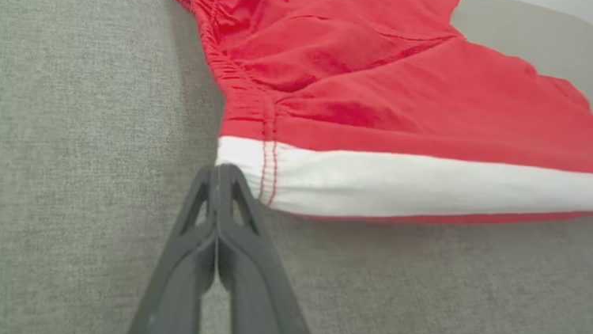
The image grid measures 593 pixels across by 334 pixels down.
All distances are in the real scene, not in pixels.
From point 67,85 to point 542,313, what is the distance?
0.785ft

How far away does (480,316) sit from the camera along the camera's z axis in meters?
0.187

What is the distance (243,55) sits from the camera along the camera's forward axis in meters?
0.179

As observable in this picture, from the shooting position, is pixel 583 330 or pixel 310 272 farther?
pixel 583 330

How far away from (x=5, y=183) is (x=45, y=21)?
9.1cm

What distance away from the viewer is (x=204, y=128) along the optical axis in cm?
16.8

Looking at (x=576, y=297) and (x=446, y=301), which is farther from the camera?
(x=576, y=297)

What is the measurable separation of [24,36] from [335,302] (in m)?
0.178

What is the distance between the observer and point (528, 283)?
0.686 feet

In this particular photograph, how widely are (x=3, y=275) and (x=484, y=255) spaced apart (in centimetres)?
20.2

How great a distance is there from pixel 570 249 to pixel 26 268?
0.261m

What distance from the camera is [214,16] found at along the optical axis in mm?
181

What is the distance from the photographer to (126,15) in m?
0.187

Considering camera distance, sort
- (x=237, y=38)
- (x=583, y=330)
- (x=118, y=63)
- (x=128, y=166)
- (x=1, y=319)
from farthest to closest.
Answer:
(x=583, y=330) > (x=237, y=38) > (x=118, y=63) > (x=128, y=166) > (x=1, y=319)

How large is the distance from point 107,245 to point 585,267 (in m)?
0.242

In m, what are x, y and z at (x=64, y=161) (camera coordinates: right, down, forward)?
(-0.088, -0.002, 0.133)

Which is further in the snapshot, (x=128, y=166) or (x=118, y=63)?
(x=118, y=63)

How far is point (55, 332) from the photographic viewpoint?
0.109 m

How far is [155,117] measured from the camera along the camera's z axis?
0.160 m

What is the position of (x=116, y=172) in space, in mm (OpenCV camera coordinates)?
(-69, 3, 140)

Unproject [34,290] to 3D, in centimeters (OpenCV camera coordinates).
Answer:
(-8.2, 4.0, 11.0)

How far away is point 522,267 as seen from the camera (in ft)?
0.697

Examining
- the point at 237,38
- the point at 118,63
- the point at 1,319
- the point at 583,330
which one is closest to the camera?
the point at 1,319
